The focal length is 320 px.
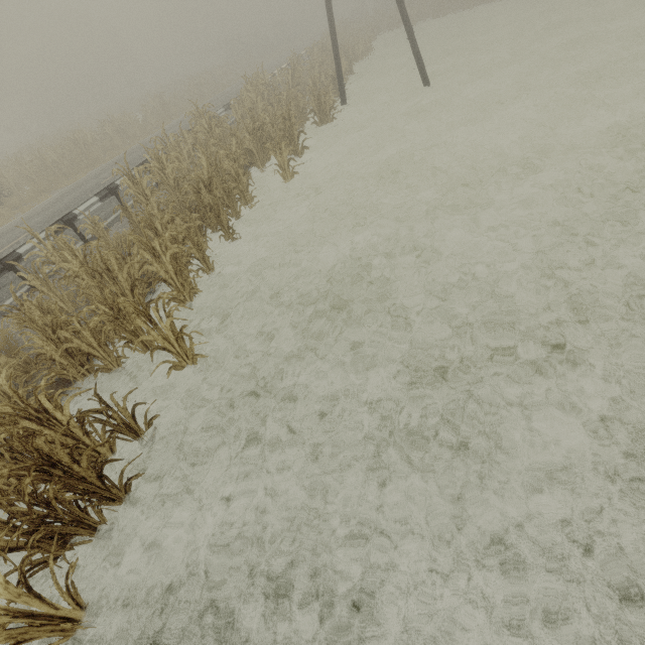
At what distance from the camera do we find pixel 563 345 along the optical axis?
14.0ft

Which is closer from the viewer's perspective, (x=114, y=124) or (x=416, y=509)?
(x=416, y=509)

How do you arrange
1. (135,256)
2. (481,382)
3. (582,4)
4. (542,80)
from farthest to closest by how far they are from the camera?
(582,4) → (542,80) → (135,256) → (481,382)

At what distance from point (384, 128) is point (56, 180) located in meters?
17.7

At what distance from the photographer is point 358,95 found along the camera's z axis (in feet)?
60.5

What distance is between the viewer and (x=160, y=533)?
3.79 meters

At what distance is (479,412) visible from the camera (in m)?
3.92

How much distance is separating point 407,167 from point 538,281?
583 cm

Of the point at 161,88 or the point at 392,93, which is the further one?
the point at 161,88

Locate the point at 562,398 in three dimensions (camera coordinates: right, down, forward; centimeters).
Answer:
(283, 90, 380)

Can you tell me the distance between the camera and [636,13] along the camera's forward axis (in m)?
14.9

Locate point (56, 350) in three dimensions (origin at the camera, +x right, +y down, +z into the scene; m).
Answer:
(-4.03, 0.42, 4.89)

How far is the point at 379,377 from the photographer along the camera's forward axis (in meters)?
4.60

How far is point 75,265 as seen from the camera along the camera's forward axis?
6004mm

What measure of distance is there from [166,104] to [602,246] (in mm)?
33186

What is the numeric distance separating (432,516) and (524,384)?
1992 mm

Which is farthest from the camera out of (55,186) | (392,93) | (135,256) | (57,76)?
(57,76)

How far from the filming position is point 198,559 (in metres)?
3.50

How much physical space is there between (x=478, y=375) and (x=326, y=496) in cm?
246

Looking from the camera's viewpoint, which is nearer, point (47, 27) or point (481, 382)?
point (481, 382)

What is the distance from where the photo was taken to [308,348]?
5.31 metres

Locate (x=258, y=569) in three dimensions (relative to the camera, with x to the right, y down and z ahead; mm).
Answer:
(-656, 2535, 3305)
